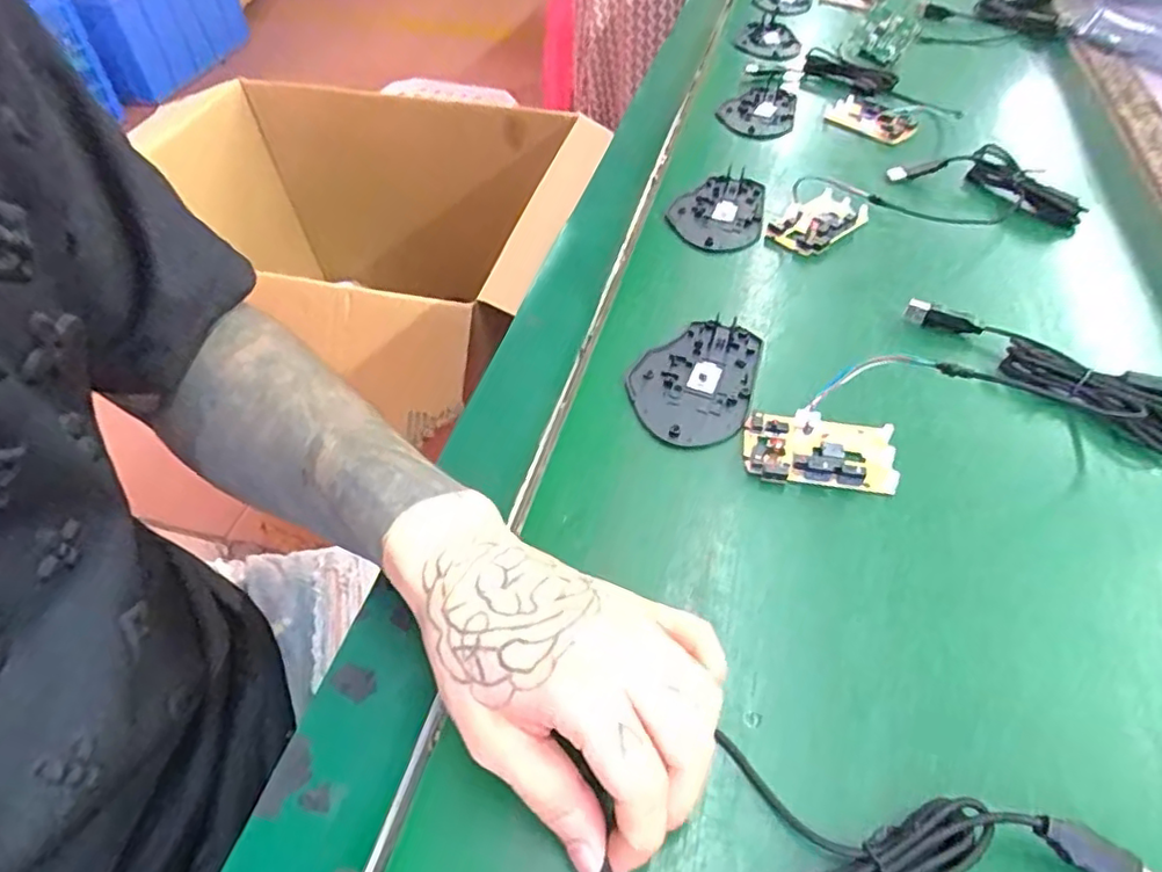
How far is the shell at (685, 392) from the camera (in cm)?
41.7
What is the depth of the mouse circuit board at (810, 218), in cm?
53.1
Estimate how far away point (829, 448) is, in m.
0.372
